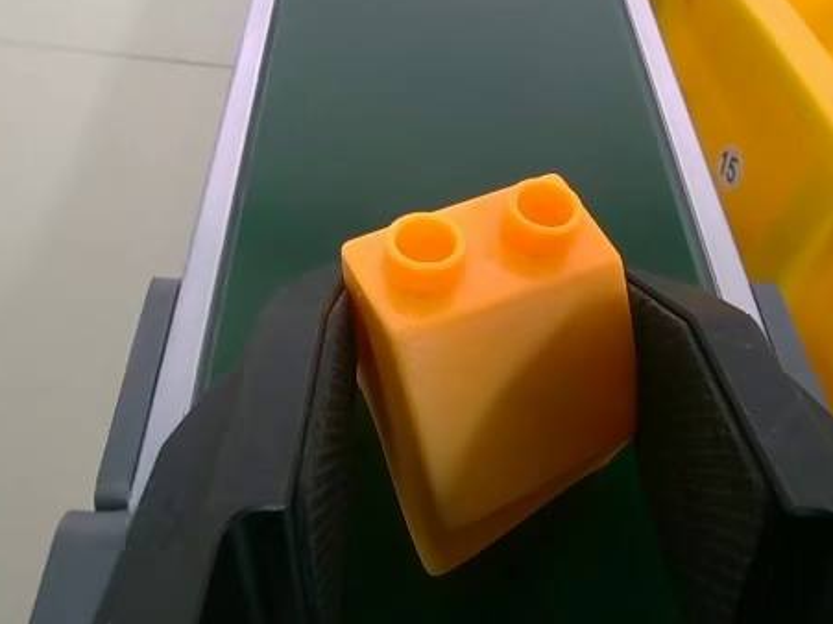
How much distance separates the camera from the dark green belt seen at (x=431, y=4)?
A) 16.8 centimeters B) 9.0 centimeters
A) 16.8 centimeters
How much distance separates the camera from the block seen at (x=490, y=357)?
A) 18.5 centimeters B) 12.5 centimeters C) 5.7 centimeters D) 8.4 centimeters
D) 8.4 centimeters
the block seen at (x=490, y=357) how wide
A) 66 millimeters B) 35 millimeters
B) 35 millimeters
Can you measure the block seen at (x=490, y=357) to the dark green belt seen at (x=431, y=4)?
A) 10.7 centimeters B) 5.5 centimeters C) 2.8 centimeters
A) 10.7 centimeters
